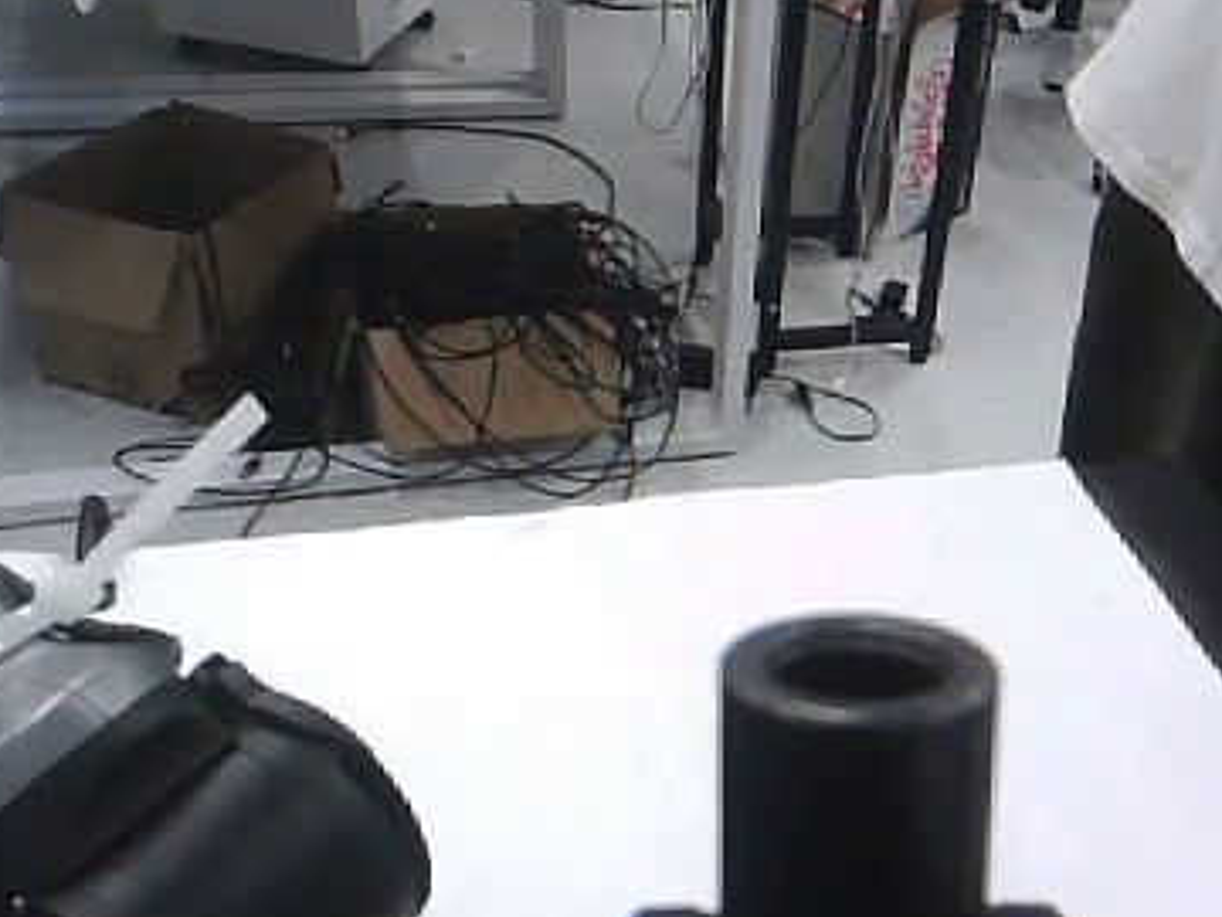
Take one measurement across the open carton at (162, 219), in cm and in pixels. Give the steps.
Actual size ≈ 41.3 cm
Opposite edges: (114, 400), (193, 108)
Apparent size = √((193 − 114)² + (400 − 108)²) = 302 px
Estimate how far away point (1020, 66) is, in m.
3.202
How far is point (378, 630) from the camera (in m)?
0.773
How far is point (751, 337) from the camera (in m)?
2.171
